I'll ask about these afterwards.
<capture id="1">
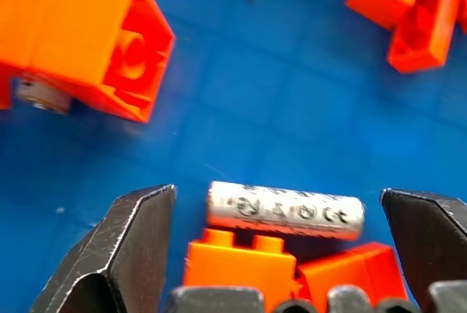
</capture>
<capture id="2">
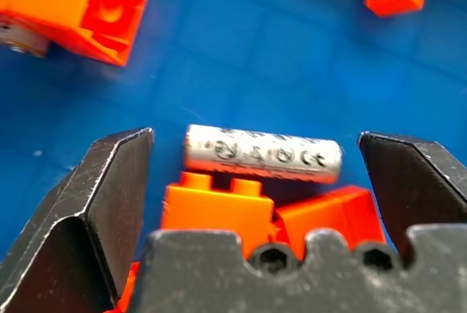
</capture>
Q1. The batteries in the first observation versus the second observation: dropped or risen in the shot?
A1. dropped

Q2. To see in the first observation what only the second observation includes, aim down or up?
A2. down

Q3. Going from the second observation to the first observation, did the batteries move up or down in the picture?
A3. down

